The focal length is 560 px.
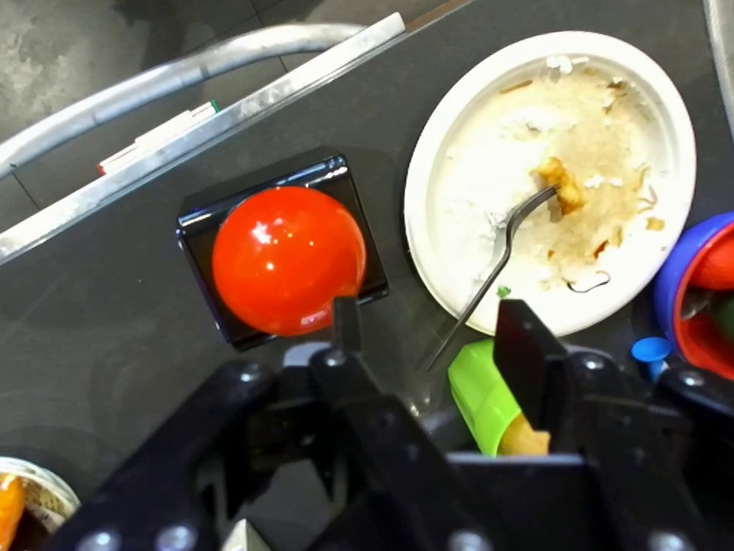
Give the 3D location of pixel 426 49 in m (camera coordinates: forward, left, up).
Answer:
(0.387, -0.040, 0.154)

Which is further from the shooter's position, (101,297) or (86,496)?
(86,496)

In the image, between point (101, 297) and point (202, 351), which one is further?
point (202, 351)

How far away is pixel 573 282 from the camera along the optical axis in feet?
1.500

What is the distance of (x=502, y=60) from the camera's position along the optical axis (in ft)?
1.254

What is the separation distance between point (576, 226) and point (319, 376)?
37.2 centimetres

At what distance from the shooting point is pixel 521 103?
1.334ft

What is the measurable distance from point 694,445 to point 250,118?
13.22 inches

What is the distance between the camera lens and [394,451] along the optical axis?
0.292 ft

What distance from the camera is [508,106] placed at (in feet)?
1.329

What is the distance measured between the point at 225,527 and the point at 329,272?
21.0 cm

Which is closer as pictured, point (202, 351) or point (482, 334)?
point (202, 351)

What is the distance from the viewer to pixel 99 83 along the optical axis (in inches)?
43.02

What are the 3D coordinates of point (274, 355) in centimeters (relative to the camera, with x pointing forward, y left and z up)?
(42.6, 7.1, -6.1)

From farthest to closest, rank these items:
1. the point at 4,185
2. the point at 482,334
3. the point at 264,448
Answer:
the point at 4,185
the point at 482,334
the point at 264,448

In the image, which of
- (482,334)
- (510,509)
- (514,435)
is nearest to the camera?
(510,509)

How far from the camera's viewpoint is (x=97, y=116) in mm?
440

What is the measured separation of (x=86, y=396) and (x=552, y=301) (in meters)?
0.366

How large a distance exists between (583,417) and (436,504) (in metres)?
0.048

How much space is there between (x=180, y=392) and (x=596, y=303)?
1.092 ft

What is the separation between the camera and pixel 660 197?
44.5 centimetres

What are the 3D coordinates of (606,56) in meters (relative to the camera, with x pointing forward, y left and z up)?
(0.395, -0.163, 0.150)

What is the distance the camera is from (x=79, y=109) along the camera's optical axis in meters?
0.435
